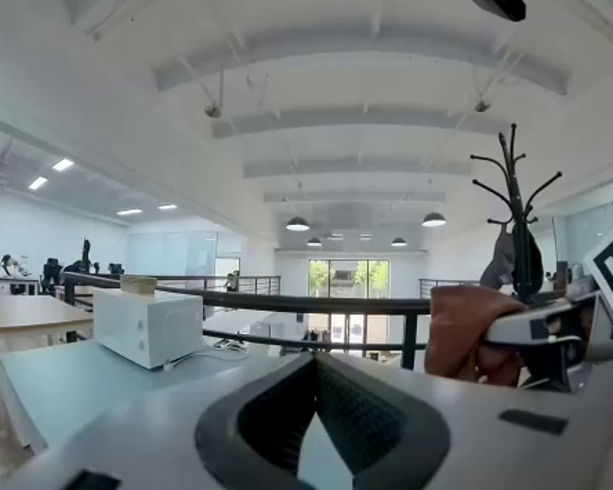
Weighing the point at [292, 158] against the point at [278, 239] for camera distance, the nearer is the point at [292, 158].
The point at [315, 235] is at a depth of 20.6 ft.
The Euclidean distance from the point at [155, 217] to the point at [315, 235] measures 15.4 ft.
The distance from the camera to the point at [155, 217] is 16.9 ft.
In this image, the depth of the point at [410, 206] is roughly 18.1 ft.
